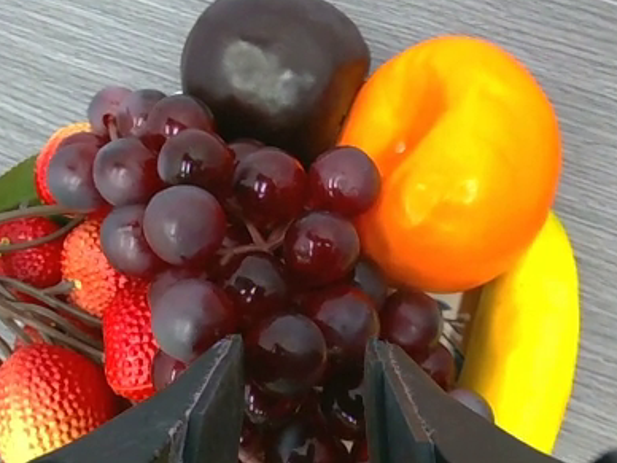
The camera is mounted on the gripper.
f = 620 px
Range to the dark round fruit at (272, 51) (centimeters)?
20.3 centimeters
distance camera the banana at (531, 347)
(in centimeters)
19.5 centimeters
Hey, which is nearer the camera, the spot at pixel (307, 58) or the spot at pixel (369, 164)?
the spot at pixel (369, 164)
